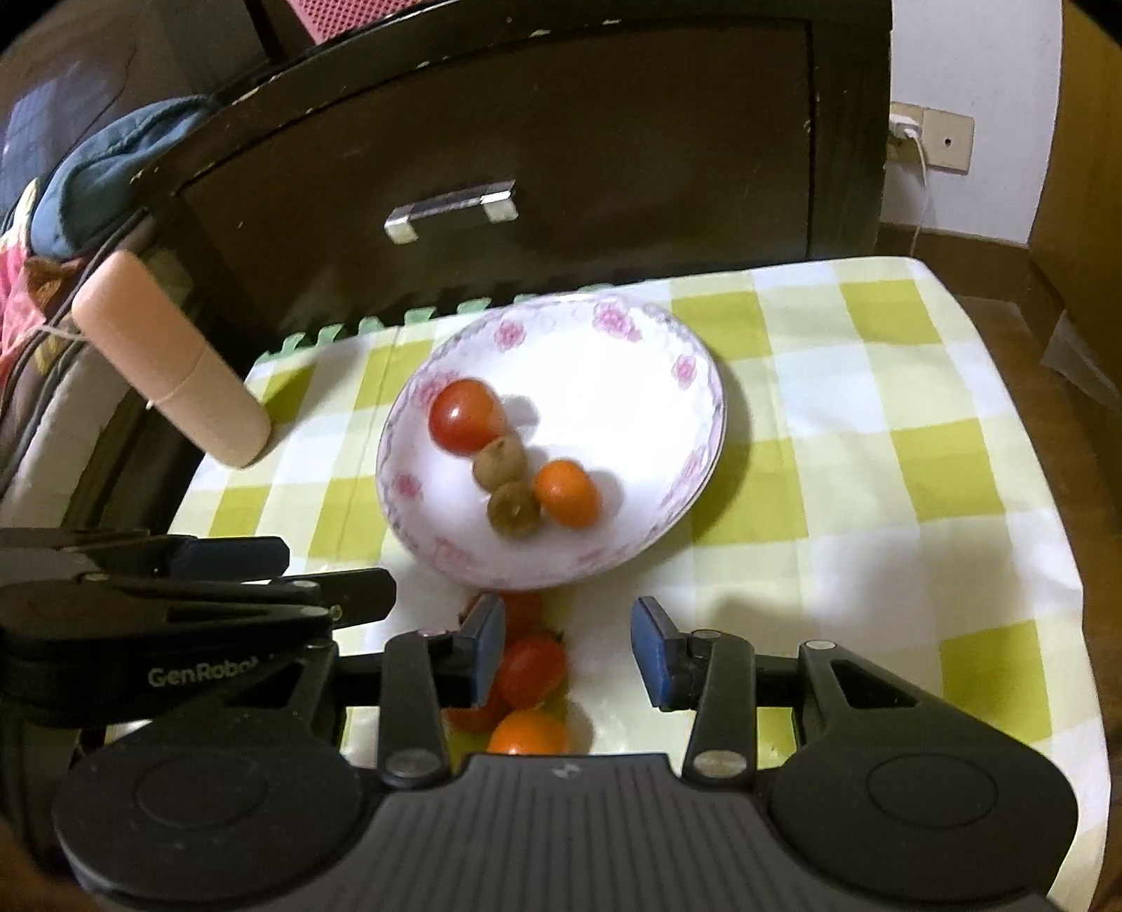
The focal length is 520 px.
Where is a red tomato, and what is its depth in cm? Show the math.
Location: (465, 414)
Edges: (431, 439), (495, 396)
Size in the image = sqrt((495 - 431)^2 + (439 - 396)^2) = 77 px
Actual size: about 4.1 cm
Depth = focal length * actual size / size in the image = 520 * 4.1 / 77 = 27.7 cm
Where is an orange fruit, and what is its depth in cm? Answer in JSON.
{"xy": [526, 734], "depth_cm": 18.7}
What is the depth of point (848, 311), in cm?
27.1
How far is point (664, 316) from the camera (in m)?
0.269
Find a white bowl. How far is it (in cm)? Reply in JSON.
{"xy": [701, 392], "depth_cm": 24.6}
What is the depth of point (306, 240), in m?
0.331
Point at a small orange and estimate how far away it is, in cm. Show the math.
Location: (566, 492)
Edges: (543, 466), (593, 526)
Size in the image = sqrt((593 - 543)^2 + (526 - 466)^2) = 78 px
Actual size: about 3.5 cm
Depth = focal length * actual size / size in the image = 520 * 3.5 / 78 = 23.3 cm
